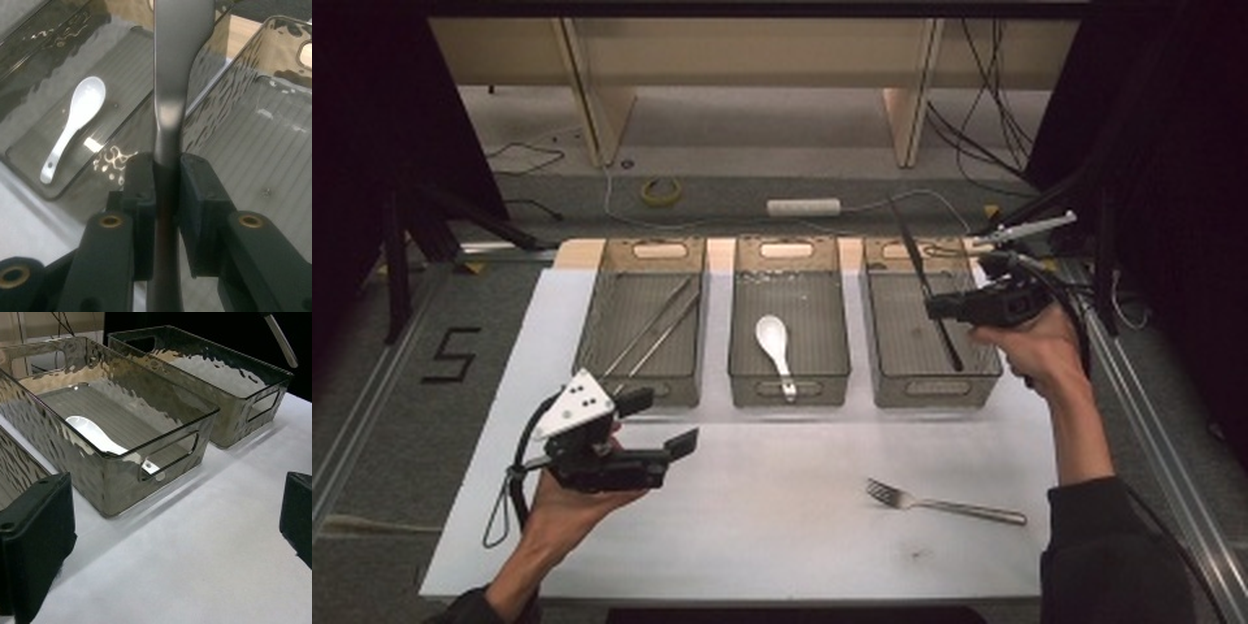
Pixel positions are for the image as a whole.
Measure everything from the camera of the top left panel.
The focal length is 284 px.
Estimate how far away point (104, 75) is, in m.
0.370
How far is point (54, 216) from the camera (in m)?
0.288
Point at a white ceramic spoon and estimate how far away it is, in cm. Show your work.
Pixel: (75, 124)
Edge pixels: (45, 184), (98, 78)
Size in the image = √((98 - 45)² + (184 - 78)²) = 119 px
Physical size ≈ 13.5 cm
Depth = focal length · physical size / size in the image = 284 · 13.5 / 119 = 32.2 cm
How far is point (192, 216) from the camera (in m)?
0.077
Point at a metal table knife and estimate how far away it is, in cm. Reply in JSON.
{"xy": [177, 67], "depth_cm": 8.0}
